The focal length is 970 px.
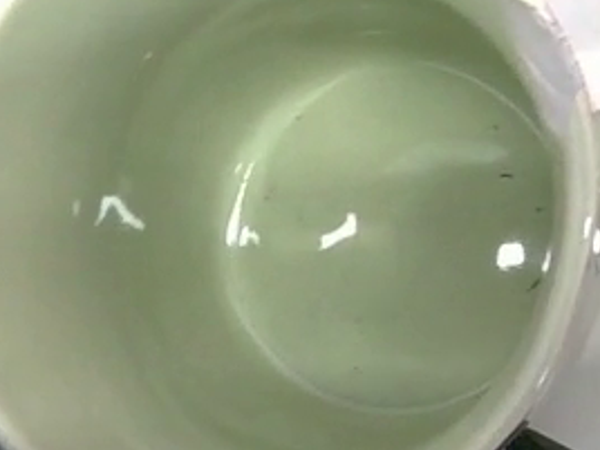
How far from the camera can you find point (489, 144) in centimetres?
16.3

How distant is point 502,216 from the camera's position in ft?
0.53

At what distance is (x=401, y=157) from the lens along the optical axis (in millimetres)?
168

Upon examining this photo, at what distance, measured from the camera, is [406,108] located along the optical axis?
6.58 inches

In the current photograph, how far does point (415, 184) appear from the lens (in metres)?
0.17

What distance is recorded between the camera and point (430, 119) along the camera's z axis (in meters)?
0.17

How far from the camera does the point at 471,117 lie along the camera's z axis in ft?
0.54

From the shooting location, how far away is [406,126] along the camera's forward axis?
16.7 cm
